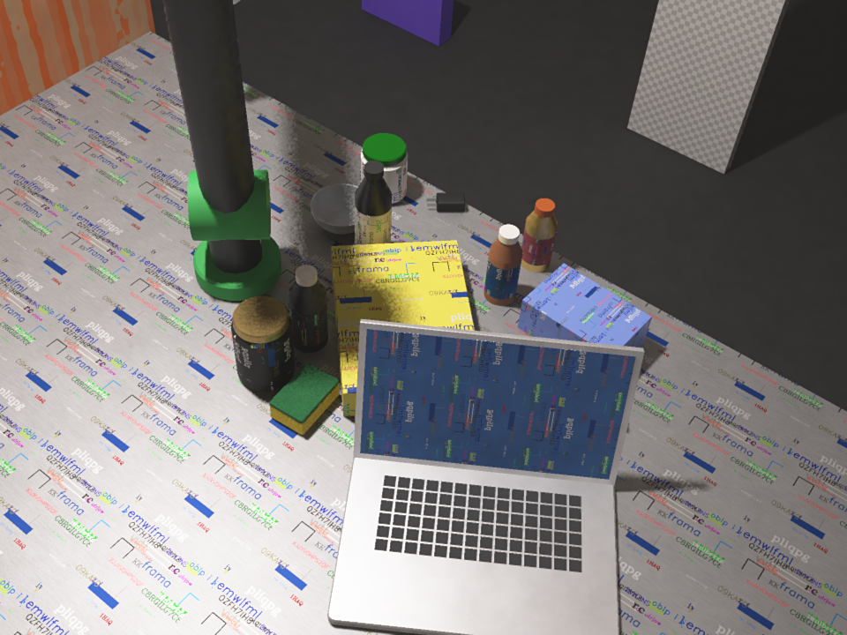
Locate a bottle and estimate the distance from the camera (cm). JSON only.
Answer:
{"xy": [539, 236], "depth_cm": 158.8}

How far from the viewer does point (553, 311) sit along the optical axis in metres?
1.506

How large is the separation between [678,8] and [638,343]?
1441mm

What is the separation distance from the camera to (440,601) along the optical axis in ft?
4.104

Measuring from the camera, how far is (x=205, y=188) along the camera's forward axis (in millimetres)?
1432

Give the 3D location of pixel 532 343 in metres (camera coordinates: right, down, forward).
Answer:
(0.135, 0.032, 1.268)

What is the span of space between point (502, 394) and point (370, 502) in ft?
0.738

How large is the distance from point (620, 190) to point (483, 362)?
164.2 cm

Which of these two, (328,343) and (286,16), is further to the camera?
(286,16)

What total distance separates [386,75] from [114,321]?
5.803 ft

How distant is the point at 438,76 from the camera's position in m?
3.113

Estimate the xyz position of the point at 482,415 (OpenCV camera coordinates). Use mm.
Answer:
(76, 128, 1330)

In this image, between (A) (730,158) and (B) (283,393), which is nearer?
(B) (283,393)

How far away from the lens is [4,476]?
135.1cm

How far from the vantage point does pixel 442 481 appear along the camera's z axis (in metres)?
1.365

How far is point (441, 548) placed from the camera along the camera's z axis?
129.8 centimetres

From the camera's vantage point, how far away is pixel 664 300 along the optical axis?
8.337 ft

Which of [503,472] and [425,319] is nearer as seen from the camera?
[503,472]
